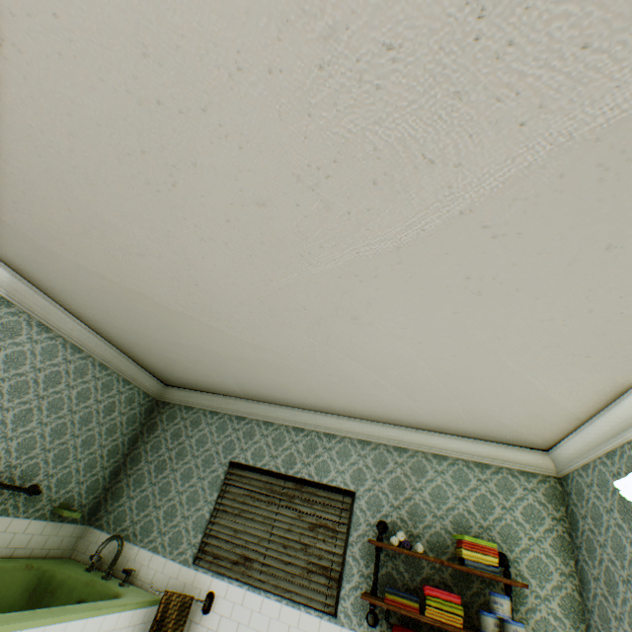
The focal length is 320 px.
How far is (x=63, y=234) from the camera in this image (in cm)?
246

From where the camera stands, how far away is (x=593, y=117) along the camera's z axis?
1.10m

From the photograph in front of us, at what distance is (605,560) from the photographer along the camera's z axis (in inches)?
102

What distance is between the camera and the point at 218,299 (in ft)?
8.79

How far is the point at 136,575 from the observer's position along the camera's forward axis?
3.76 m

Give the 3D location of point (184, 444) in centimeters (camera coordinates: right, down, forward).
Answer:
(-193, 189, 463)

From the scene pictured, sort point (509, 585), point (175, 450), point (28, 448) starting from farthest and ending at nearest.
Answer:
point (175, 450)
point (28, 448)
point (509, 585)

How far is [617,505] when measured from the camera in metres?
2.49

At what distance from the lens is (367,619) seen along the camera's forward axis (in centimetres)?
311

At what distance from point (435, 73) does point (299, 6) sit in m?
0.51

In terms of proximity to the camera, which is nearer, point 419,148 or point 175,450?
point 419,148

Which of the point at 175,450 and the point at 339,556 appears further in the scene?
the point at 175,450

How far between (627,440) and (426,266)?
2.25 m

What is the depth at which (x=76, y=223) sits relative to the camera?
2.31 m

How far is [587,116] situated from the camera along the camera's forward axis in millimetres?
1105

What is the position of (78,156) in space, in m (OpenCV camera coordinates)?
(-1.35, -0.91, 1.80)

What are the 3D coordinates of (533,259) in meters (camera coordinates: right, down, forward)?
(1.12, -0.29, 1.62)

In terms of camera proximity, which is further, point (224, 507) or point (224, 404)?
point (224, 404)

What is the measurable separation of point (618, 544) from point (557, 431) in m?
0.92

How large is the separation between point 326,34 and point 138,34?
75cm

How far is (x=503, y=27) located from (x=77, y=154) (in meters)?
2.10

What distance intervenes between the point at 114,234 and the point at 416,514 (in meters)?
4.04

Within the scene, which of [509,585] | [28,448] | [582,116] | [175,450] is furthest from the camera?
[175,450]
